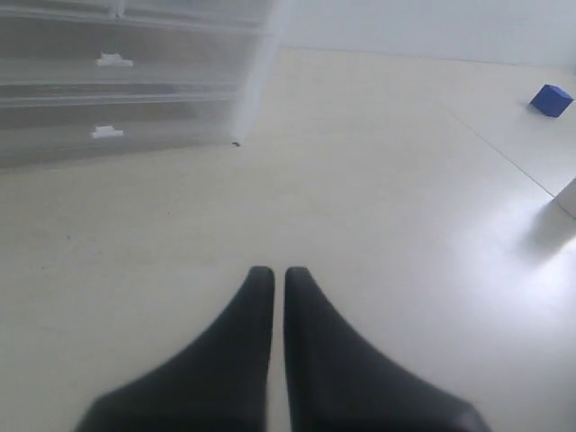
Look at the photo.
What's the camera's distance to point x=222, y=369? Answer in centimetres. 6.6 cm
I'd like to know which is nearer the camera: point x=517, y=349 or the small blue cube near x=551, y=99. point x=517, y=349
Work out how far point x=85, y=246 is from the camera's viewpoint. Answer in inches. 13.8 in
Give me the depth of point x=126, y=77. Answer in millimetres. 395 mm
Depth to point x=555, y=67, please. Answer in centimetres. 152.1 cm
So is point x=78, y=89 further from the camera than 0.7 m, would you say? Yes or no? no
